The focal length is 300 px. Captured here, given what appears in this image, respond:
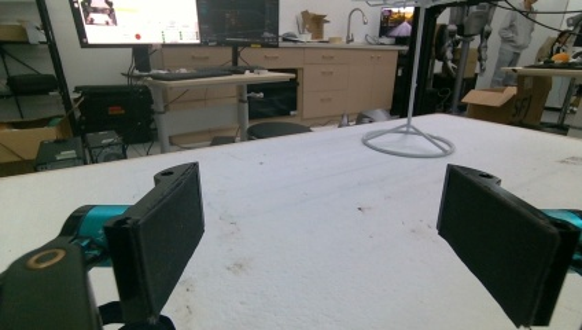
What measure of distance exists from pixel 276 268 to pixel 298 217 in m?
0.067

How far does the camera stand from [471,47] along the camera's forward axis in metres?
3.351

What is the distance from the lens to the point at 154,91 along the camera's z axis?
167.6 cm

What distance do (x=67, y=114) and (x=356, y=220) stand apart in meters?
2.652

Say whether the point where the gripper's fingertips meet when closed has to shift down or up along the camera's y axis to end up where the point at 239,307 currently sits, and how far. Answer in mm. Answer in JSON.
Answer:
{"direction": "down", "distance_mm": 73}

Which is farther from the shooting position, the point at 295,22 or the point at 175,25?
the point at 295,22

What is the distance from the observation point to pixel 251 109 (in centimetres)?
285.9

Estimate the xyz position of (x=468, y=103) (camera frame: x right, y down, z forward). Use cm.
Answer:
(123.6, -42.7, 206.3)

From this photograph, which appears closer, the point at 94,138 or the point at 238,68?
the point at 94,138

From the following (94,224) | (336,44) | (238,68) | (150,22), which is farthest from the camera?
(336,44)

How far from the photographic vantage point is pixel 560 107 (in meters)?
3.561

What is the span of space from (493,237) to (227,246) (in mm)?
181

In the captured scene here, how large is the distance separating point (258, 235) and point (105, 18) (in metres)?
1.598

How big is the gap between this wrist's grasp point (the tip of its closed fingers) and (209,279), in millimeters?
117

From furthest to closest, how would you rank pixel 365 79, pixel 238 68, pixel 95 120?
pixel 365 79, pixel 95 120, pixel 238 68

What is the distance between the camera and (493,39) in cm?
326.2

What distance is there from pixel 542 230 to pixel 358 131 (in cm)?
49.5

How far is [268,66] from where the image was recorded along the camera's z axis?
2.759 meters

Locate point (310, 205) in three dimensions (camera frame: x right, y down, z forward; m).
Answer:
(0.019, 0.038, 0.281)

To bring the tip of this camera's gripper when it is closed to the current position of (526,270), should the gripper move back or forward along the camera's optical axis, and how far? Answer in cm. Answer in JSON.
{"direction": "back", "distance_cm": 5.1}

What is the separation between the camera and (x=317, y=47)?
115.71 inches

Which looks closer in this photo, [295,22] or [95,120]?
[95,120]

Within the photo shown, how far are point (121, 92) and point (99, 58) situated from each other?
572mm

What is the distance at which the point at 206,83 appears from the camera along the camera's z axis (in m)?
1.404

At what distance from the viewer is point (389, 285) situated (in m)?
0.185

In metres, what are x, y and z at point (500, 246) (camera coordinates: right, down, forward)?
(0.050, 0.020, 0.071)

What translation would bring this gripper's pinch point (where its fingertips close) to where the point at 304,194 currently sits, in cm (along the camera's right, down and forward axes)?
(0.3, 2.2, 19.0)
